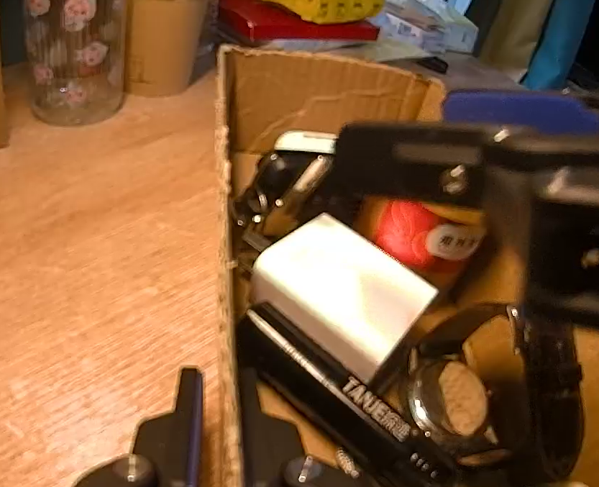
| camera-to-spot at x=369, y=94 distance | 9.5 inches. |
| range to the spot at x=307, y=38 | 15.8 inches. |
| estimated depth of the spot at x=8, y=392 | 4.6 inches. |
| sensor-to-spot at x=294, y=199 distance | 6.8 inches. |
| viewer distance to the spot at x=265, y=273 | 5.9 inches. |
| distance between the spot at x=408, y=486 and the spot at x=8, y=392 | 5.3 inches. |
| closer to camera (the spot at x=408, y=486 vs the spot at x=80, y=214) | The spot at x=408, y=486. |
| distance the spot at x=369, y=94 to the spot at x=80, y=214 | 6.6 inches. |
